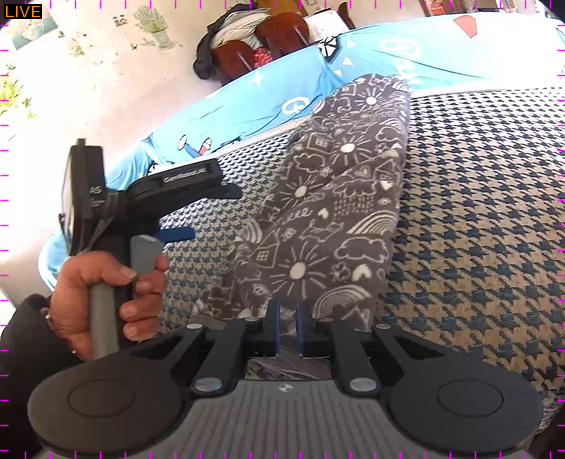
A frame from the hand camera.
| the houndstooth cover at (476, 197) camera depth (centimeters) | 22 |
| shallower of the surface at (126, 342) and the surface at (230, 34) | surface at (126, 342) |
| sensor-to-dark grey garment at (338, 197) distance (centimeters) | 25 |
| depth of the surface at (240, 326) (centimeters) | 9 |
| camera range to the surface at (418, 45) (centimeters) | 37 |
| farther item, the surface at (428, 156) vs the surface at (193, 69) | surface at (193, 69) |
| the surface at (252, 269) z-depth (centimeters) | 25 |
